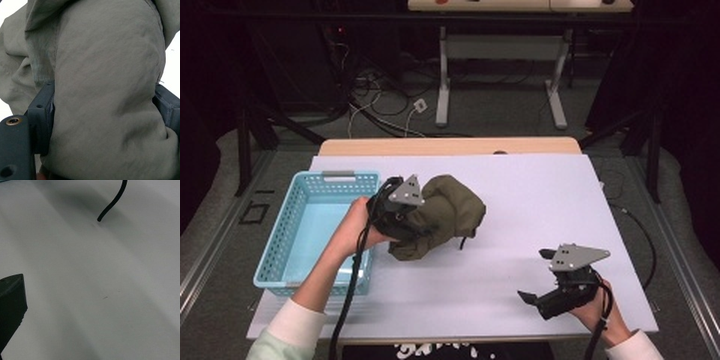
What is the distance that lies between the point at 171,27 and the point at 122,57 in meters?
0.045

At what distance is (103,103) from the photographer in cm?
7.0

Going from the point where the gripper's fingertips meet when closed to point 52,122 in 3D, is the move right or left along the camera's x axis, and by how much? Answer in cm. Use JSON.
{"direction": "left", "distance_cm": 2.9}

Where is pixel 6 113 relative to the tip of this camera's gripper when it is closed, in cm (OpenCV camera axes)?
(-15.8, 3.4, 17.5)

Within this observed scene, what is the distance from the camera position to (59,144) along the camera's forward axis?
0.073 metres

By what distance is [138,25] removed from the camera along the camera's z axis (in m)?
0.076

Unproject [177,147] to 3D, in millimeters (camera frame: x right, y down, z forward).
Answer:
(37, 25, 68)

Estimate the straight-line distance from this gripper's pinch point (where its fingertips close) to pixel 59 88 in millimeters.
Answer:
42

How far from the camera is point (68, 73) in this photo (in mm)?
79

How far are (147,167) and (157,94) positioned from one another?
4.4 centimetres

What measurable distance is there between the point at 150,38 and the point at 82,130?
54 mm

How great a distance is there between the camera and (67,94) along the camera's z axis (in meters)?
0.077

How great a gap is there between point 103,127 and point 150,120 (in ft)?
0.069

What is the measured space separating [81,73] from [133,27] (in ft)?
0.105

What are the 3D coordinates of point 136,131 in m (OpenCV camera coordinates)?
(0.019, 0.017, 0.067)

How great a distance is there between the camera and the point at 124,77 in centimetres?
7.1

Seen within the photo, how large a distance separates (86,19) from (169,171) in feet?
0.251

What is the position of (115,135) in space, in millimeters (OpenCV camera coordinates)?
(10, 18, 66)

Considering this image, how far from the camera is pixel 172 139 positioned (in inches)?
2.71

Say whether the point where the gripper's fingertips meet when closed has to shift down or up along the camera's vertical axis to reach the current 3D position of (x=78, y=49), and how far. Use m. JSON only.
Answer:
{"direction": "up", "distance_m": 0.027}

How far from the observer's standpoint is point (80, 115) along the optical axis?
0.072 meters

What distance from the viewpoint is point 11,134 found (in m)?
0.064
